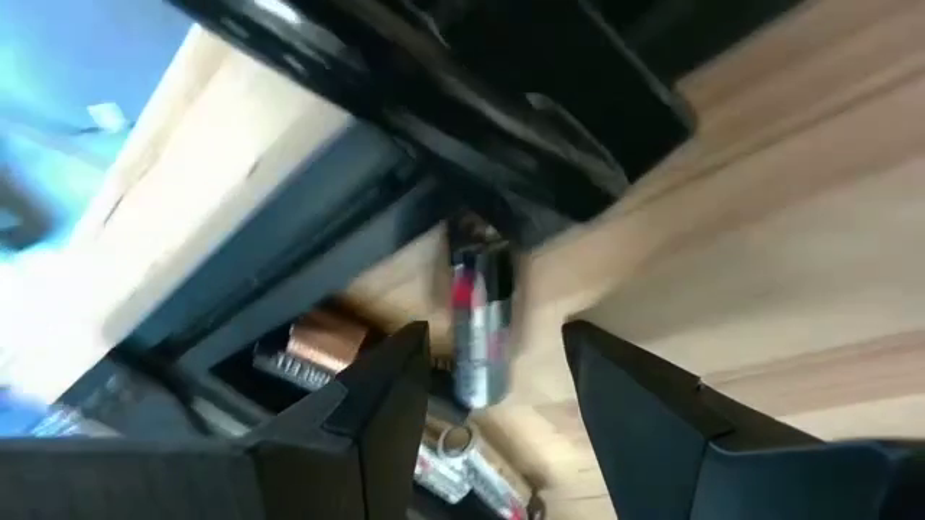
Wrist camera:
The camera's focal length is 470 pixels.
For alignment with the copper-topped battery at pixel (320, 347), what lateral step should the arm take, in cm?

About 4.3 centimetres to the left.

